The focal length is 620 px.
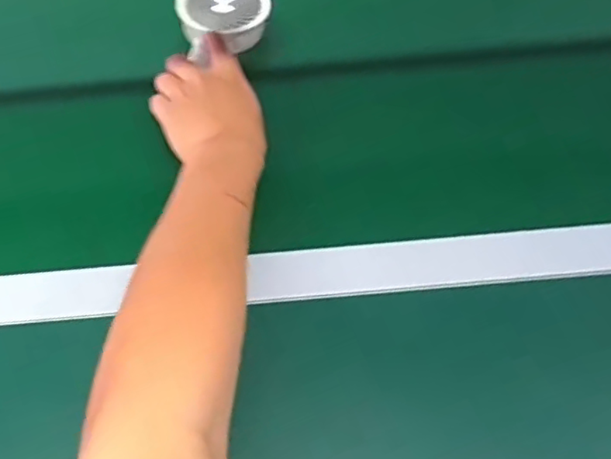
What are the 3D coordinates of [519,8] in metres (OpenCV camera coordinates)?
(0.332, -0.359, 1.005)

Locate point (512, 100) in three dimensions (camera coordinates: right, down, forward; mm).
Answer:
(295, -196, 939)

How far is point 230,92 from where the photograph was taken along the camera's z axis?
50.4 cm

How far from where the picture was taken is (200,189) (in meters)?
0.396

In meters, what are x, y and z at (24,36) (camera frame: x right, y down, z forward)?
(-0.593, -0.407, 1.186)

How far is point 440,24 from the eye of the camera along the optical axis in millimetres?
1107

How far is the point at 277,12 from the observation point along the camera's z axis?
3.794 ft

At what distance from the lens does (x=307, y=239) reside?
45.01 inches

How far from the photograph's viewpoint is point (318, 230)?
1.129 m

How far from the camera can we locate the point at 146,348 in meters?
0.279

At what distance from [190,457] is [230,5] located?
46.4cm

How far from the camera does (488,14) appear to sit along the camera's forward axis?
104.6cm

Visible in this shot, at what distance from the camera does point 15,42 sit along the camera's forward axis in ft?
4.042
